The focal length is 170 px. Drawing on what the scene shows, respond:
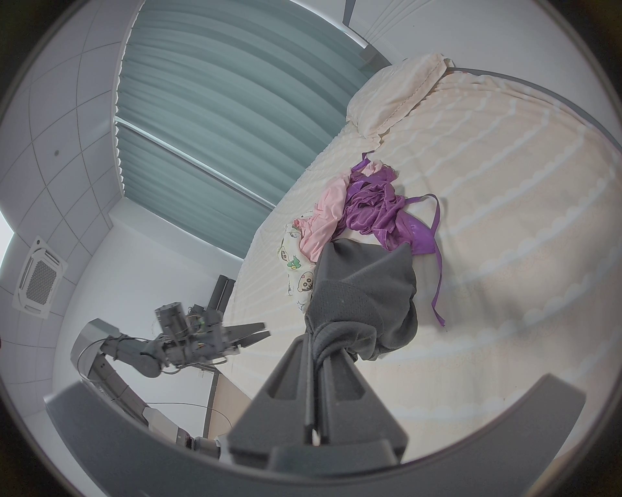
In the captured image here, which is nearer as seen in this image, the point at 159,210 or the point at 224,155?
the point at 224,155

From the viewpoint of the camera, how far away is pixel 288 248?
1.478 feet

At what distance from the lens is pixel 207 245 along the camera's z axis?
2.78 meters

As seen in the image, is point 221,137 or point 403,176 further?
point 221,137

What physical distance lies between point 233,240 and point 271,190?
4.323 feet

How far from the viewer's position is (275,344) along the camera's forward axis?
18.30 inches

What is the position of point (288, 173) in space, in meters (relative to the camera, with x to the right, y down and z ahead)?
(-0.232, -0.791, 1.665)

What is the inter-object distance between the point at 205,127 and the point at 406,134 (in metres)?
1.81

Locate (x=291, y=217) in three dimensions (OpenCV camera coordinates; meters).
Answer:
(-0.106, -0.179, 0.947)

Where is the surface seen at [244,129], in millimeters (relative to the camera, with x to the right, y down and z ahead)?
(-614, -1113, 1300)

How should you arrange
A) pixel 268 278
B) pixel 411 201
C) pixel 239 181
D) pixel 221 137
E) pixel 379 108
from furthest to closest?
pixel 239 181 → pixel 221 137 → pixel 268 278 → pixel 379 108 → pixel 411 201

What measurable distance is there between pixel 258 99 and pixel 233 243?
88.45 inches

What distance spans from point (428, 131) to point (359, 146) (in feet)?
1.00

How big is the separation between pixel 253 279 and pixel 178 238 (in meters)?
2.45

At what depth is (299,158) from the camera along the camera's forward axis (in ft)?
4.98

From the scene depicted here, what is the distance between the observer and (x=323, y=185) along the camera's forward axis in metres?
0.74

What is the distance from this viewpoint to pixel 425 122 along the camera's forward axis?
330mm

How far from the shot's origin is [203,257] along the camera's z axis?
8.771 ft

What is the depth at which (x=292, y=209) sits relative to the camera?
1.02 m

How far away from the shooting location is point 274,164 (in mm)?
1591

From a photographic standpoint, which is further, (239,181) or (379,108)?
(239,181)

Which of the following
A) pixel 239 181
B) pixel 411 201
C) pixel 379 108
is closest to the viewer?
pixel 411 201

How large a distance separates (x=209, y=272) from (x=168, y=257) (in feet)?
2.62
